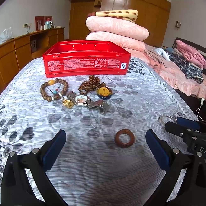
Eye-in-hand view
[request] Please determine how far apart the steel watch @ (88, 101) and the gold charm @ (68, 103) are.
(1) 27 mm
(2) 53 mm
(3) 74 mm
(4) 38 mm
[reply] 4
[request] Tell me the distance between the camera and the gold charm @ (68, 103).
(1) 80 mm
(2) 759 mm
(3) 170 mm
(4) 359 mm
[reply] 3
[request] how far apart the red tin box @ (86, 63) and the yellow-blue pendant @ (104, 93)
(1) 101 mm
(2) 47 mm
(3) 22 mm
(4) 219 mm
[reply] 1
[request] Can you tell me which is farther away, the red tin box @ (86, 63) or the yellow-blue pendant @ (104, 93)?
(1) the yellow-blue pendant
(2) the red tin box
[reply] 2
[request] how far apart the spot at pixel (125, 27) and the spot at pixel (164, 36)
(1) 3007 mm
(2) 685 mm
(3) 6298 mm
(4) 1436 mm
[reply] 1
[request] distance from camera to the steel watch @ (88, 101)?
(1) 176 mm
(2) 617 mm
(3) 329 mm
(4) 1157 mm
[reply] 1
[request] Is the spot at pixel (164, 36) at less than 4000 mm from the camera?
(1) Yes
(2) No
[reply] 1
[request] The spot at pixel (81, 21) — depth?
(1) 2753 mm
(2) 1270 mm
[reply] 1
